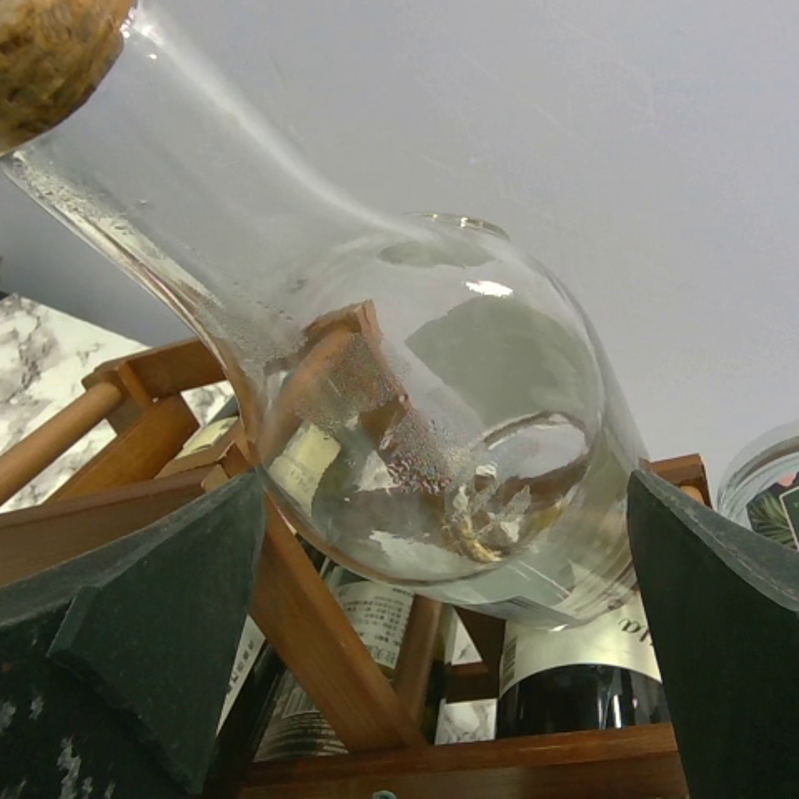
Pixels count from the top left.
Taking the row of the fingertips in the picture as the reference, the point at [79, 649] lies below it.
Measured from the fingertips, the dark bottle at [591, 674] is 12.4 centimeters away.
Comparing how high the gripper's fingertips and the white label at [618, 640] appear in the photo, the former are higher.
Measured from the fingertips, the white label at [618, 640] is 13.0 centimeters away.
